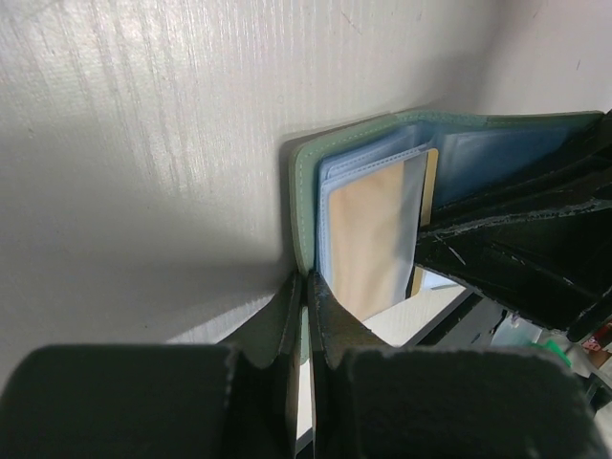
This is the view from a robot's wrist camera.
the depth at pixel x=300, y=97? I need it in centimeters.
11.6 cm
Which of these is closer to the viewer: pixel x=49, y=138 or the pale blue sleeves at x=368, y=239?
pixel x=49, y=138
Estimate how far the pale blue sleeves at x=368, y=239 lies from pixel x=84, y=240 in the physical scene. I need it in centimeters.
10.6 cm
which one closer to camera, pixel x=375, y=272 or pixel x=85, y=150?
pixel x=85, y=150
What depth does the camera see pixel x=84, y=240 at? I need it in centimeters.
8.9 cm
